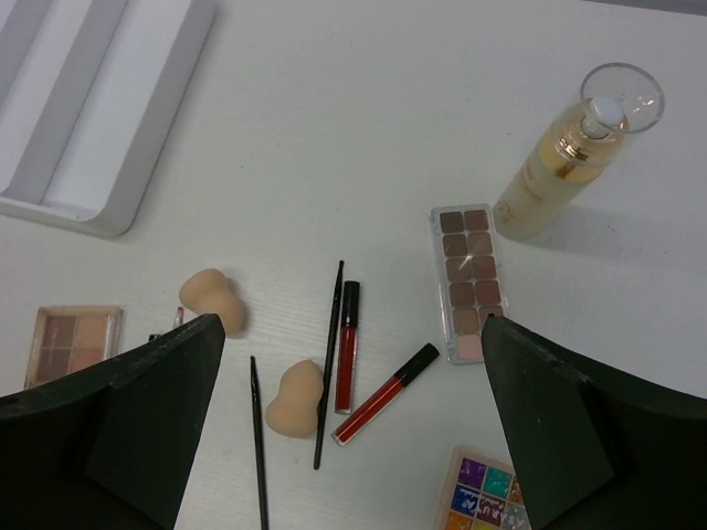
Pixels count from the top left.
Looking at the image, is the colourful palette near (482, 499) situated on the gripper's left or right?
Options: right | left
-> right
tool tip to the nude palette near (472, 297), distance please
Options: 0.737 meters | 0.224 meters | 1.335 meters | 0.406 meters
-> 0.224 meters
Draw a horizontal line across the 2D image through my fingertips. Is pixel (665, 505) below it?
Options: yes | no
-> yes
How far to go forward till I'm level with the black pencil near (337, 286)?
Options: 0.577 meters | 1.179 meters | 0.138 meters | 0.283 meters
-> 0.138 meters
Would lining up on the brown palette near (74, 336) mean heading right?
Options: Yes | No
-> No
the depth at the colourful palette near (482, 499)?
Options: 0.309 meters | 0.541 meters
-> 0.309 meters
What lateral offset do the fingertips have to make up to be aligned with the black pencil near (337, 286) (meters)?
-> 0.011 meters to the left
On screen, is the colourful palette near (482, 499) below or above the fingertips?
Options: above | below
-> below
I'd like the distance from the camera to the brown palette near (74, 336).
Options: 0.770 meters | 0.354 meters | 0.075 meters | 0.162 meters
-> 0.354 meters
